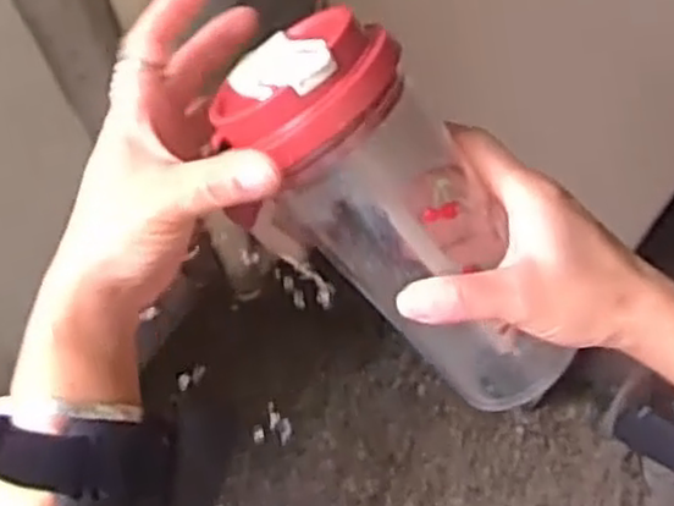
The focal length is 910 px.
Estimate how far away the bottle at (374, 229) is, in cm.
41.6
